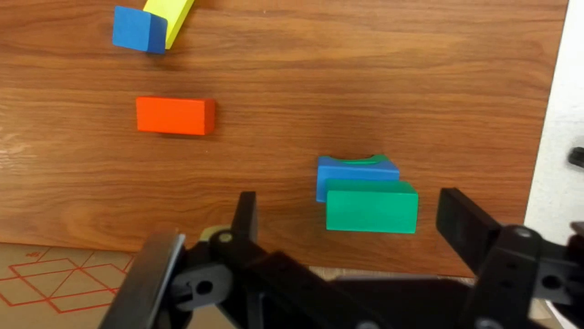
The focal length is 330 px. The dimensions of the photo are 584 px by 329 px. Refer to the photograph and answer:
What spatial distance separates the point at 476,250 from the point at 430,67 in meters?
0.211

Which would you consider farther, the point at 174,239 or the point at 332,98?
the point at 332,98

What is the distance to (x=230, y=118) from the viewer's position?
320 millimetres

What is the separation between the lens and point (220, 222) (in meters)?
0.348

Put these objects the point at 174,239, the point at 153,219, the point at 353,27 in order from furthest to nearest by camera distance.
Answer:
1. the point at 153,219
2. the point at 353,27
3. the point at 174,239

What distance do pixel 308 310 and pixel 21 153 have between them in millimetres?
394

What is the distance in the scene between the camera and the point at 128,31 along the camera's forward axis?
0.263 metres

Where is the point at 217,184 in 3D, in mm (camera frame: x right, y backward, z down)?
(-76, -337, 19)

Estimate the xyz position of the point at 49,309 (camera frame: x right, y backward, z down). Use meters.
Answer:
(-0.209, -0.288, 0.123)

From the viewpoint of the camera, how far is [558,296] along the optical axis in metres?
0.114

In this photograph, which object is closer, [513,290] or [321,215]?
[513,290]

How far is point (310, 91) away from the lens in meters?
0.309

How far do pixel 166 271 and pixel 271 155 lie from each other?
0.235 m

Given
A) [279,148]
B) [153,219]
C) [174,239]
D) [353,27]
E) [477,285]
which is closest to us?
[477,285]

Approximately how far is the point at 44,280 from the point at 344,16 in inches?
14.71

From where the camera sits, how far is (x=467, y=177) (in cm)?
31.8

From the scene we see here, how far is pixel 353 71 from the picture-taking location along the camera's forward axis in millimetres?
303

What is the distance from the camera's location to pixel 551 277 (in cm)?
11.3

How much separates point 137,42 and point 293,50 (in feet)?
0.425

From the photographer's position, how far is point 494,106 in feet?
0.980

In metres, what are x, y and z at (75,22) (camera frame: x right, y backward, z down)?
(-0.205, -0.315, -0.135)

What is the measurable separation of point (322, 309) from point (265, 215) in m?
0.273
